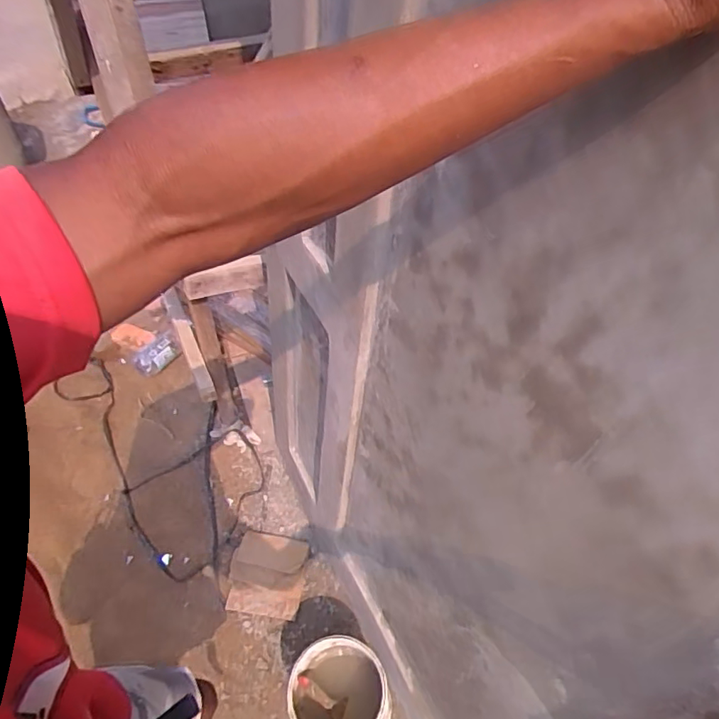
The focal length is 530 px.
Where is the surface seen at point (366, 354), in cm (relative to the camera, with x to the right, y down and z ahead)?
(1.0, -0.7, 70.6)

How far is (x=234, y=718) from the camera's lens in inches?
41.39

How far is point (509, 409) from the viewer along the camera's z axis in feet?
1.553

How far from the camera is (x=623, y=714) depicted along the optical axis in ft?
1.505

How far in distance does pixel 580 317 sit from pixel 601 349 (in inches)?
1.02

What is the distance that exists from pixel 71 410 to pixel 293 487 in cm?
62.4

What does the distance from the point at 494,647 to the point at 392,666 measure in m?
0.490

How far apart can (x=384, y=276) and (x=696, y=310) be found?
0.350 meters

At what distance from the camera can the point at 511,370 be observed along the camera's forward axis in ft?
1.490

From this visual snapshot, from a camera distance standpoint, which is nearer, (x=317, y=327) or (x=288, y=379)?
(x=317, y=327)

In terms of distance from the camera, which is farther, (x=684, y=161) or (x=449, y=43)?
(x=684, y=161)

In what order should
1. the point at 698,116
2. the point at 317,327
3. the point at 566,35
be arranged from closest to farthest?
the point at 566,35
the point at 698,116
the point at 317,327

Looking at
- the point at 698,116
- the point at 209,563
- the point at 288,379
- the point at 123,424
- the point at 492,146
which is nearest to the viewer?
the point at 698,116

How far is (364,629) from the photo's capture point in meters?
1.138

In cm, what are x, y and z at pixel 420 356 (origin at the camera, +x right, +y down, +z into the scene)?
(6.9, -0.4, 58.8)

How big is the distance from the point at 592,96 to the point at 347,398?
54.7cm

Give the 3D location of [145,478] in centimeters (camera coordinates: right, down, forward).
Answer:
(-52.3, 29.1, 128.6)

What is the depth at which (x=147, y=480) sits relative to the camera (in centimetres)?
128.4

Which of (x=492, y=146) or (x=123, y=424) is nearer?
(x=492, y=146)

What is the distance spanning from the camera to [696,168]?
0.884 feet

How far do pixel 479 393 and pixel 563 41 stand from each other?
33.1cm

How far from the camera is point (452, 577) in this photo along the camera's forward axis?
0.691 metres

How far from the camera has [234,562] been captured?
1194 millimetres
